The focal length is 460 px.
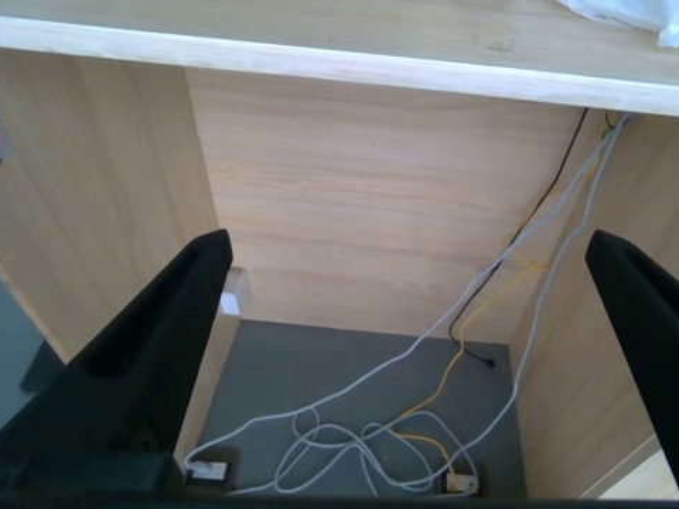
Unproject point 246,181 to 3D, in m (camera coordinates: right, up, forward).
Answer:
(-0.188, 0.148, 0.988)

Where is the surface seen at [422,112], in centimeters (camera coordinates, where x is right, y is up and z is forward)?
(14.8, 25.2, 82.9)

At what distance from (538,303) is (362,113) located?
580mm

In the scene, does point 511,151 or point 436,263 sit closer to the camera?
point 511,151

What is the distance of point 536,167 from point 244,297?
74.0cm

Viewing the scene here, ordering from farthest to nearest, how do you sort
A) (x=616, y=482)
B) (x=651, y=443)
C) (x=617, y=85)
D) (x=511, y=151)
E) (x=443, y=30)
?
(x=511, y=151) > (x=616, y=482) > (x=651, y=443) > (x=443, y=30) > (x=617, y=85)

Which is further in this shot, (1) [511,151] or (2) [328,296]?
(2) [328,296]

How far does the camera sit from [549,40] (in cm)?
26.4

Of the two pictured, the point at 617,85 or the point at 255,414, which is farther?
the point at 255,414

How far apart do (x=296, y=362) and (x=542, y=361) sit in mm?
605

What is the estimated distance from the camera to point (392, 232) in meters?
1.028

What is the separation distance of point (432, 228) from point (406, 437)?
19.50 inches

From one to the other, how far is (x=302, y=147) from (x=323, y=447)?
675 mm

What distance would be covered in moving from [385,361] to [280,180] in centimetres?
54.7

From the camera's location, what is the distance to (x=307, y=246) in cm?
109.2

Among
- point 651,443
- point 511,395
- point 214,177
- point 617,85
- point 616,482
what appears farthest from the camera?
point 511,395

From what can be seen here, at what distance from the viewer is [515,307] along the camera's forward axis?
1124mm

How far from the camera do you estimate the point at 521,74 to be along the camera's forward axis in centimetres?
23.2

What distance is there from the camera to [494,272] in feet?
3.453

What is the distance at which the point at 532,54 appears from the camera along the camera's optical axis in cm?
24.8

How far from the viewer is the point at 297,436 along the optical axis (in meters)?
1.109

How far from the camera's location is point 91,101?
2.024ft

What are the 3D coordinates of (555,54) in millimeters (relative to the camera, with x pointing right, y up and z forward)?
(118, 110, 250)
